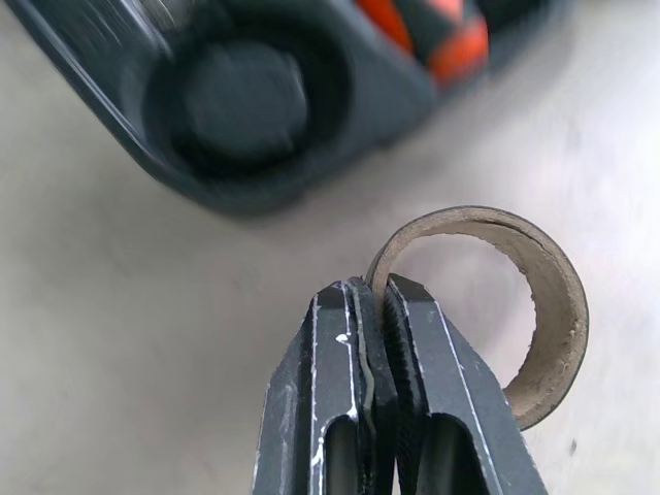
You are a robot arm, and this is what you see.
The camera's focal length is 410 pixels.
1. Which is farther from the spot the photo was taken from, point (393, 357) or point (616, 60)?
Point (616, 60)
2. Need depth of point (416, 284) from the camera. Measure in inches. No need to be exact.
4 inches
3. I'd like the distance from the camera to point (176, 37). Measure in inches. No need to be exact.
5 inches
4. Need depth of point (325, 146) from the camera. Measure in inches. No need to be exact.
4 inches
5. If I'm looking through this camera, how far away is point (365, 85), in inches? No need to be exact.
4 inches
